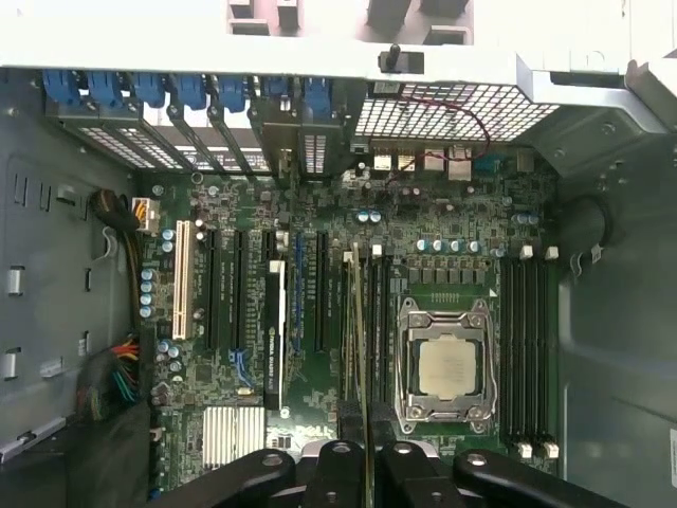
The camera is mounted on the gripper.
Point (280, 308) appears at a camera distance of 25 cm.
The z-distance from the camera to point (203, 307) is 31 cm.
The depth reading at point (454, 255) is 33 cm.
